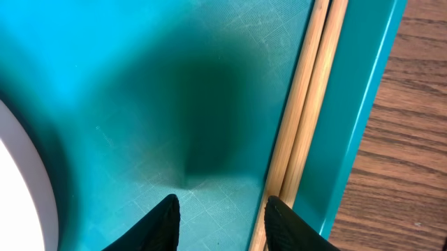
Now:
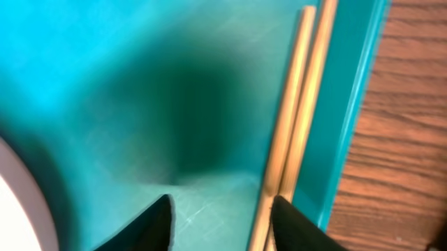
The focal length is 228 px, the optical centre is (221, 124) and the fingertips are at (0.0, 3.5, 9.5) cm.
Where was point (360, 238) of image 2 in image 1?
[374, 222]
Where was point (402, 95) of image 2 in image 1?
[431, 62]
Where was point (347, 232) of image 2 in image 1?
[361, 214]
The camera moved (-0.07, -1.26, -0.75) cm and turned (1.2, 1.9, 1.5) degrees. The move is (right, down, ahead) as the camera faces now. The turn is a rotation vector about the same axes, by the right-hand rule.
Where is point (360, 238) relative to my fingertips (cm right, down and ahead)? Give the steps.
Same point in image 1: (374, 222)
Lens distortion: small, but the point shifts too little to triangulate reliably
Depth ≈ 12.3 cm
Right of the camera ≈ 7.6 cm
Down from the camera ≈ 6.3 cm
From the fingertips = (right, down, depth) − fingertips = (7.6, 6.3, 12.3) − (0.0, 3.5, 9.5) = (7.6, 2.8, 2.8) cm
Between the fingers? no
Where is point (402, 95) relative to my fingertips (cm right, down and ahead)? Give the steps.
Same point in image 1: (431, 62)
Lens distortion: small
Without the rotation = (431, 62) rotated by (-1.2, -1.9, -1.5) degrees = (415, 64)
Disparity in y = 64 − 95 = -31 px
Pixels from centre = 64 − 124 = -60 px
Depth = (focal length × move down − pixels from centre × move ahead) / disparity = (228 × (-1.26) − (-60) × (-0.75)) / (-31) = (-287.28 − 45) / (-31) = -332.28 / (-31) = 10.7 cm
Right of the camera = (x − centre x) × depth / focal length = (402 − 221) × 10.7 / 228 = 8.5 cm
Down from the camera = (y − centre y) × depth / focal length = (95 − 124) × 10.7 / 228 = -1.4 cm
From the fingertips = (right, down, depth) − fingertips = (8.5, -1.4, 10.7) − (0.0, 3.5, 9.5) = (8.5, -4.9, 1.2) cm
Between the fingers? no
